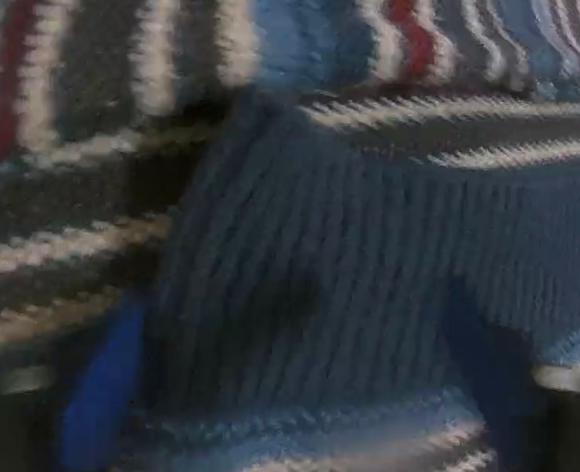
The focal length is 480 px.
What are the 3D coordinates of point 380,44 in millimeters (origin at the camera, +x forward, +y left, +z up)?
(138, -28, 58)

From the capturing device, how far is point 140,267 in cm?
11.4

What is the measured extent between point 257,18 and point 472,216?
0.345 feet

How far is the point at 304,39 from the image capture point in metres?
0.12

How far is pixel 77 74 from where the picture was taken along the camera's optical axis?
0.10m

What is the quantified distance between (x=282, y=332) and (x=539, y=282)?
0.13m

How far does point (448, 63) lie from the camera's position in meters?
0.15

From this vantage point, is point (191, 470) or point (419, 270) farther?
point (419, 270)

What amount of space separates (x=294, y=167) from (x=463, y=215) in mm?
73

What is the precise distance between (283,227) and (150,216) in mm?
35

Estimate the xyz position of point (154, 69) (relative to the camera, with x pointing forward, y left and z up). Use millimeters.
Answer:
(104, 32, 38)

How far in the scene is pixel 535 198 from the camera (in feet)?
0.63

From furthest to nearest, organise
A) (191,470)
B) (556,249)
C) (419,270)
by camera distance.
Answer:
1. (556,249)
2. (419,270)
3. (191,470)

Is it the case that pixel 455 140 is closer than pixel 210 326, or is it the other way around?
pixel 210 326

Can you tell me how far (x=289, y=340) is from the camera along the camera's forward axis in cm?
13.0

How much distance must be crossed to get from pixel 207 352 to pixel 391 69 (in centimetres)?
10.0

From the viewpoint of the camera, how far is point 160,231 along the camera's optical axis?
115 millimetres

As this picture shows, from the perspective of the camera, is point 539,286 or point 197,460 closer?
point 197,460

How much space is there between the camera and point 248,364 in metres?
0.12

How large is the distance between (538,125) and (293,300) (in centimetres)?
14.8

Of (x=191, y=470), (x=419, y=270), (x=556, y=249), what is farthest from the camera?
(x=556, y=249)

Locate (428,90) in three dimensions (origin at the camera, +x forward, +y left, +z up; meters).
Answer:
(0.159, -0.049, 0.050)

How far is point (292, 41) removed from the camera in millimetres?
122
